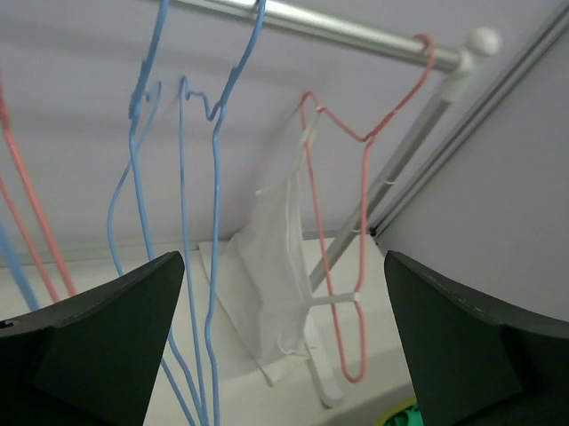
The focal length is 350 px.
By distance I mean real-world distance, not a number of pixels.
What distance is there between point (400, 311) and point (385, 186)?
0.315 m

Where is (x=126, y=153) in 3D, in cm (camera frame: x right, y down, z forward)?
(-22.6, -9.1, 49.1)

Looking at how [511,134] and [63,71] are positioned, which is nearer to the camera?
[63,71]

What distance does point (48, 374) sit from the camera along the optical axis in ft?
0.221

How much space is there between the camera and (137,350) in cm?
10.6

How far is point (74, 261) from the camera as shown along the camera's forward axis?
57.3 cm

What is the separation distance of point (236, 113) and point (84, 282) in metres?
0.365

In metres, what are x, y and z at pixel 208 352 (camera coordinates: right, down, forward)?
(-0.125, 0.215, 0.555)

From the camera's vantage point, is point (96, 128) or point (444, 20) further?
point (444, 20)

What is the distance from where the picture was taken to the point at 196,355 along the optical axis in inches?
21.45

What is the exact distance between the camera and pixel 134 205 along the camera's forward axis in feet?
1.872

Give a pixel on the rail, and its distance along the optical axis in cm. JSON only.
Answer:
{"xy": [356, 30], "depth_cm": 24.9}

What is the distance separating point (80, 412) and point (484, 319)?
0.093 metres

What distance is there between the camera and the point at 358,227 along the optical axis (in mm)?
487

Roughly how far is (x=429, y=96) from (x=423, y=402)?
0.627 metres

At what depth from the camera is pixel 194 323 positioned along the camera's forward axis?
577mm

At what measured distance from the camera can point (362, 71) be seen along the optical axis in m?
0.531
